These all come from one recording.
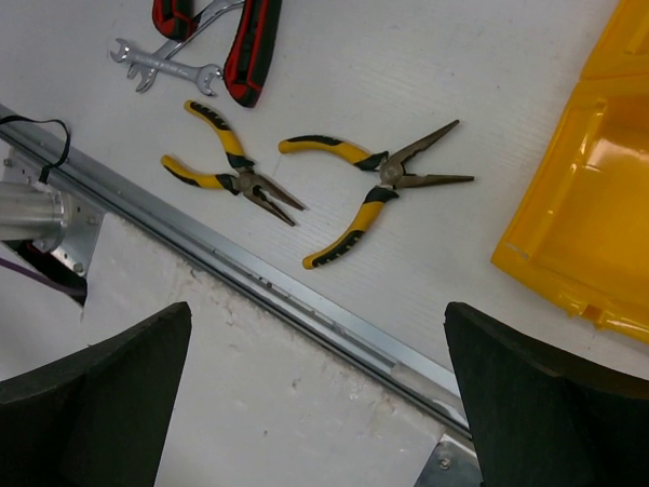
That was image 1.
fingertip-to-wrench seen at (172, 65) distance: 36.9 cm
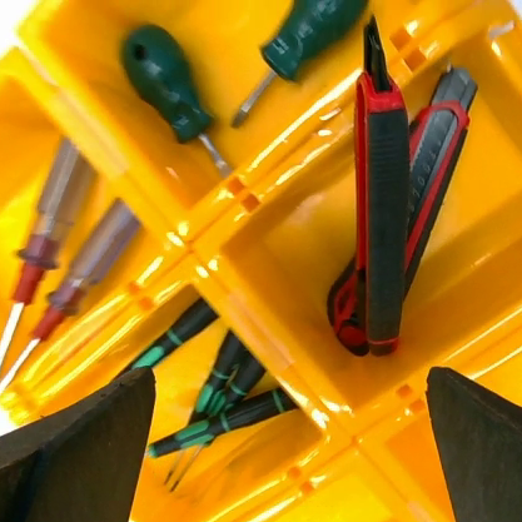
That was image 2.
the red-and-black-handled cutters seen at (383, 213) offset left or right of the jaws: right 3.7 cm
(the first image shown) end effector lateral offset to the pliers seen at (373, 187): right 4.3 cm
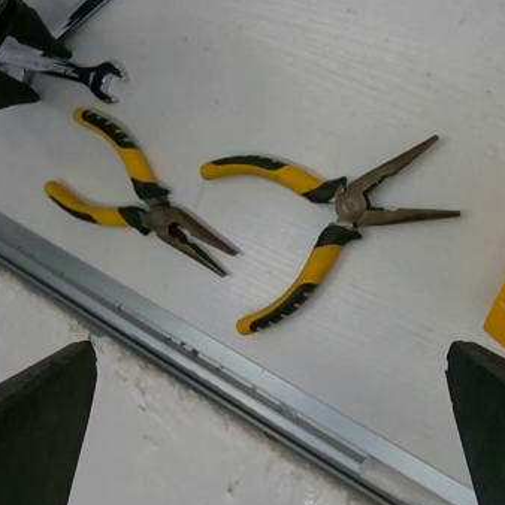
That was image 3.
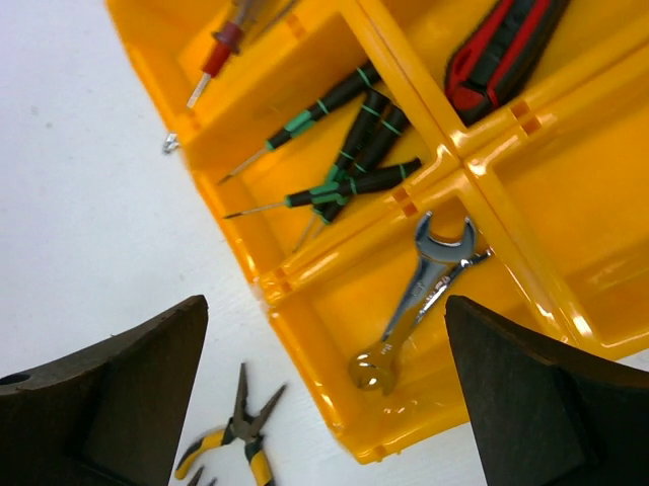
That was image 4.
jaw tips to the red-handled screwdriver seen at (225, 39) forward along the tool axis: 22.9 cm
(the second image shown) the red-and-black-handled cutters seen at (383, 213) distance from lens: 19.2 cm
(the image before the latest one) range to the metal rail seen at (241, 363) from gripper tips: 23.3 cm
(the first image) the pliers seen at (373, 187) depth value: 32.7 cm
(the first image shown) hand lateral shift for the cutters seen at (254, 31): left 5.4 cm
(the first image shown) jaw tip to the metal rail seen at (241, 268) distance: 25.8 cm
